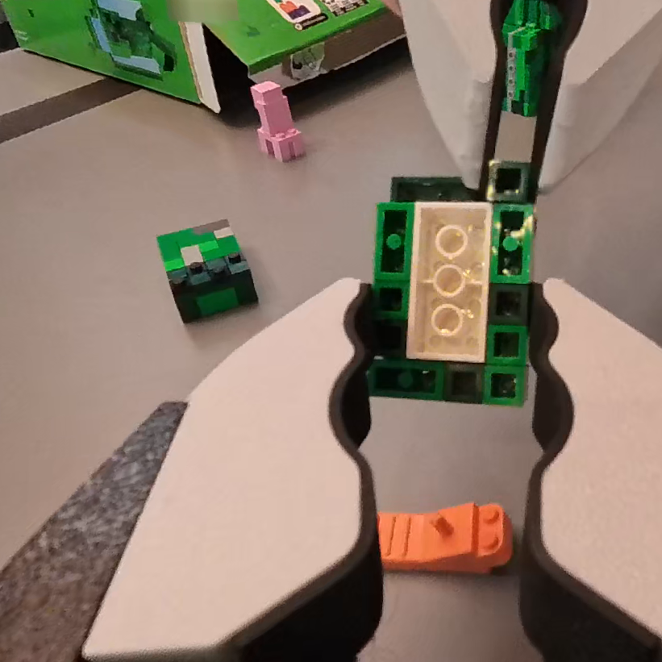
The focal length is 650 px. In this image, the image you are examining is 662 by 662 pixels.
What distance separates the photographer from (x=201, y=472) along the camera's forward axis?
86 millimetres

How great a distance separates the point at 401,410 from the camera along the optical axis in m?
0.23

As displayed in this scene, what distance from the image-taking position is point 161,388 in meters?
0.26

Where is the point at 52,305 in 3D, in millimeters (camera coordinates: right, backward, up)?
(-117, -313, 11)

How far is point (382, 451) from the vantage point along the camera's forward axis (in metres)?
0.22

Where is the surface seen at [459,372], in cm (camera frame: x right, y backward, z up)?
(2.7, -12.8, -0.9)

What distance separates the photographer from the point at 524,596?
0.250ft

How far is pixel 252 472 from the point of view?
0.278 ft

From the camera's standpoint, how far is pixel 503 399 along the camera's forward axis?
0.12 meters

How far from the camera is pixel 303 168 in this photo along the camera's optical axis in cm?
38.4

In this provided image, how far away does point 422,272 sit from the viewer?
0.13 m
